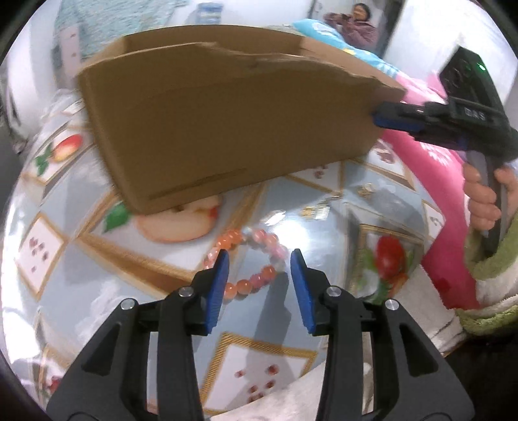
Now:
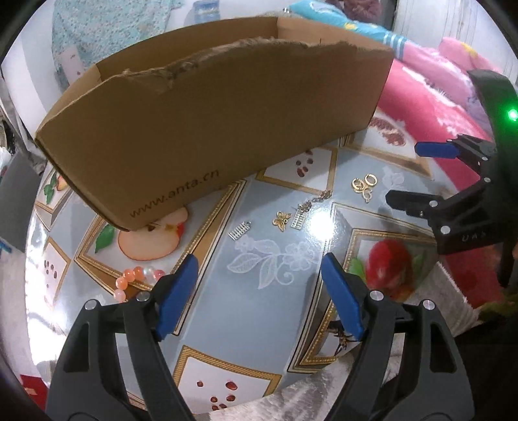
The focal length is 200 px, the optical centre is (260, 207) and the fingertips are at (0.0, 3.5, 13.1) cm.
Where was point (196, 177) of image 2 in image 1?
[227, 170]
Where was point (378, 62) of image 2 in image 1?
[391, 97]
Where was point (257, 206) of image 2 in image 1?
[285, 199]
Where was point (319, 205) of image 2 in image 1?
[334, 203]
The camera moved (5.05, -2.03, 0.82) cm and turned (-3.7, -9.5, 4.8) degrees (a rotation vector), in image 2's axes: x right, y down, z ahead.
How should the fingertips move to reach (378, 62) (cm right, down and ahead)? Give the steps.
Match in image 1: (391, 97)
Lens distortion: too large to triangulate
Estimated depth ≈ 12.7 cm
Right of the camera ≈ 11.3 cm
Down from the camera ≈ -13.7 cm
From the fingertips = (right, down, depth) − fingertips = (11.3, -13.7, 12.7) − (0.0, 3.5, 13.1) = (11.3, -17.2, -0.4) cm
Between the fingers? no
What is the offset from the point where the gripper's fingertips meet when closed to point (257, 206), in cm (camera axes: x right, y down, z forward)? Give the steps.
Match in image 1: (285, 199)
Lens distortion: small
With the camera's turn undone = (285, 199) rotated by (3.7, 9.5, -4.8) degrees = (319, 182)
Shift in x = 319 − 257 = 62 px
Pixels from centre = 319 − 260 = 59 px
Depth = (focal length × move right − pixels from centre × move ahead) ÷ shift = (200 × 5.05 − 59 × 0.82) ÷ 62 = (1010 − 48.38) ÷ 62 = 961.62 ÷ 62 = 15.5 cm
Right of the camera = (x − centre x) × depth ÷ focal length = (257 − 260) × 15.5 ÷ 200 = -0.2 cm
Down from the camera = (y − centre y) × depth ÷ focal length = (206 − 207) × 15.5 ÷ 200 = -0.1 cm
From the fingertips = (right, down, depth) − fingertips = (-0.2, -0.1, 15.5) − (0.0, 3.5, 13.1) = (-0.2, -3.6, 2.4) cm
Between the fingers? no
